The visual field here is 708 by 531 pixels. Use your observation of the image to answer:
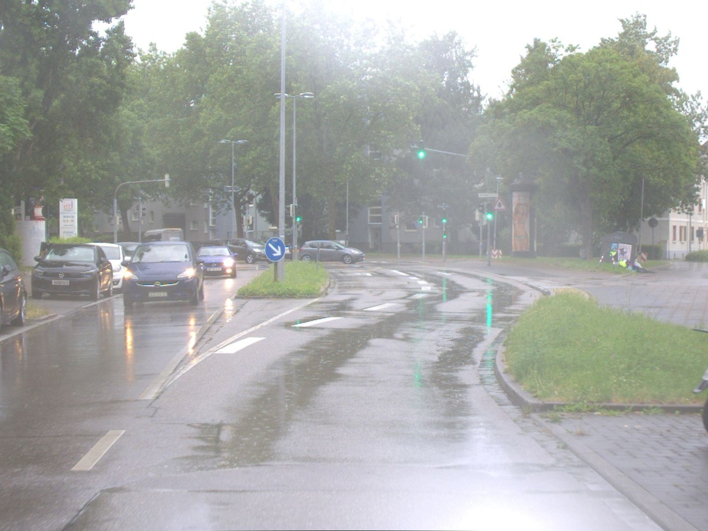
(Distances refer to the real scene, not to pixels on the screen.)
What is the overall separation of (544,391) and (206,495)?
5.62m

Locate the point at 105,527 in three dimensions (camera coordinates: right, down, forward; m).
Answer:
(-1.33, 1.39, 8.11)

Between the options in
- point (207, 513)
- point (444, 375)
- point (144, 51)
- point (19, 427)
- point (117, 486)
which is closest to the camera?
point (207, 513)

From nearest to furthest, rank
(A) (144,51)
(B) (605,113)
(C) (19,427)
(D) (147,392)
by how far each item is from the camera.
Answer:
1. (C) (19,427)
2. (D) (147,392)
3. (A) (144,51)
4. (B) (605,113)

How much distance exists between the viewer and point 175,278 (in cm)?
3410

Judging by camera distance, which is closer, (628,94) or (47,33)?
(47,33)

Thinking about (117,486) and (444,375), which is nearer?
(117,486)

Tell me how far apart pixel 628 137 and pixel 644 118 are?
10.6 ft

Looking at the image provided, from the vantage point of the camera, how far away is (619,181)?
7475 cm

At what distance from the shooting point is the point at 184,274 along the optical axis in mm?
34147

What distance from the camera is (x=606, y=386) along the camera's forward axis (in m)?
13.7

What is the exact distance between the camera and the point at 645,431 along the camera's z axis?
1192 centimetres

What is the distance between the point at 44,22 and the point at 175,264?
24.3 meters

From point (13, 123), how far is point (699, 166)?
165ft

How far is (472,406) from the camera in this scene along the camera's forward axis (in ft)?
45.5

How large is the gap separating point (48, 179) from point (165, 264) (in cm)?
2709

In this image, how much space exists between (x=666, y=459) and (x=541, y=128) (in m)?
61.9

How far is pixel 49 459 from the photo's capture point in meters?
10.5

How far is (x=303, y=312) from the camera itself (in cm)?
2999

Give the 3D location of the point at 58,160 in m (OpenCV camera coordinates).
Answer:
(-11.84, -4.16, 60.63)

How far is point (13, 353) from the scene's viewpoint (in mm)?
24273

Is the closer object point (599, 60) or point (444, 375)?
point (444, 375)

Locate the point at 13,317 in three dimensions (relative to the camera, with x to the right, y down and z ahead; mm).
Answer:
(-5376, 813, 23880)
